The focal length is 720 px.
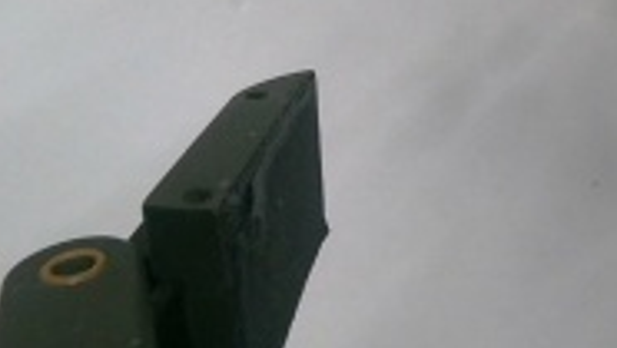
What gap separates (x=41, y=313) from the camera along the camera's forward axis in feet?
0.236

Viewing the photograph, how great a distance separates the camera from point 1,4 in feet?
0.757

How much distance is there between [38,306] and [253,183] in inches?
0.90

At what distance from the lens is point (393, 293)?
0.213 meters

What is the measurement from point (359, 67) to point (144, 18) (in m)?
0.070

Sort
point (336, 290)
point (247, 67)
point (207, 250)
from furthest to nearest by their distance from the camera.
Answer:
point (247, 67) → point (336, 290) → point (207, 250)

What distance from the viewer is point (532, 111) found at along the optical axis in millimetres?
255

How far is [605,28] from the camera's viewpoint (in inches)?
11.17

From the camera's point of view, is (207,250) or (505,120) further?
(505,120)

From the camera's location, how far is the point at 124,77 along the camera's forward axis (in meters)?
0.228

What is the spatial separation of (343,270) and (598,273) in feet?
0.286

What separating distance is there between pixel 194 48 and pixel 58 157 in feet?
0.174

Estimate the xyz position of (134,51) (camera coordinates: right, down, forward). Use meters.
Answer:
(-0.051, -0.038, 0.232)

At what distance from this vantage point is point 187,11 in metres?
0.243

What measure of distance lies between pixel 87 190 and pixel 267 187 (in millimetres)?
135

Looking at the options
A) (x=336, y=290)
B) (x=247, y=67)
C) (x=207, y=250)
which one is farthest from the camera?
(x=247, y=67)

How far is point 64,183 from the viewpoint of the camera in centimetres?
21.0

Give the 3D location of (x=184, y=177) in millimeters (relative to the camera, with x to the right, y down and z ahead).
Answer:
(-13, 0, 82)

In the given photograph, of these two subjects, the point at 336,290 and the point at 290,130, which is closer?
the point at 290,130

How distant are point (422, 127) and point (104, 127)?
98mm

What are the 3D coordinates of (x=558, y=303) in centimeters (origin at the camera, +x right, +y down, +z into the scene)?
(7.9, 4.2, 22.2)

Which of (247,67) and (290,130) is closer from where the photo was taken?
(290,130)

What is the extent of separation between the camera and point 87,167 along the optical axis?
0.213m
